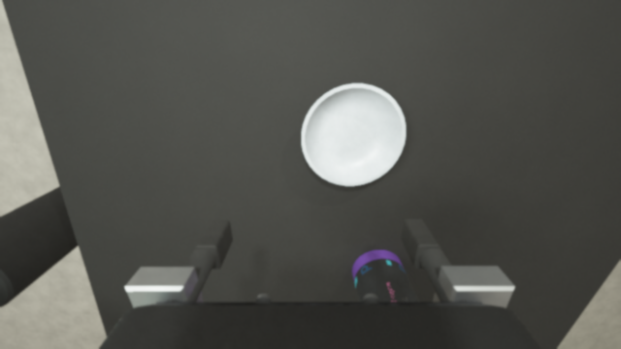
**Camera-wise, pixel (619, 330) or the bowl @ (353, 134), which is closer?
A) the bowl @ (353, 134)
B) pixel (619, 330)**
A) the bowl @ (353, 134)

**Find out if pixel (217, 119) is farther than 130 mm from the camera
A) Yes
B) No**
A) Yes

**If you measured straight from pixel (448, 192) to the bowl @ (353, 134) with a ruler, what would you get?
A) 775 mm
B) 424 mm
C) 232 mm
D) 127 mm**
D) 127 mm

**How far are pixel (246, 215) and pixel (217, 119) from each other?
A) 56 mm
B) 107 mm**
B) 107 mm

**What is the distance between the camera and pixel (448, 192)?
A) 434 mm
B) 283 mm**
B) 283 mm

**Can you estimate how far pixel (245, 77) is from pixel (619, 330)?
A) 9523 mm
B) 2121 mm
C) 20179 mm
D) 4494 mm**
B) 2121 mm

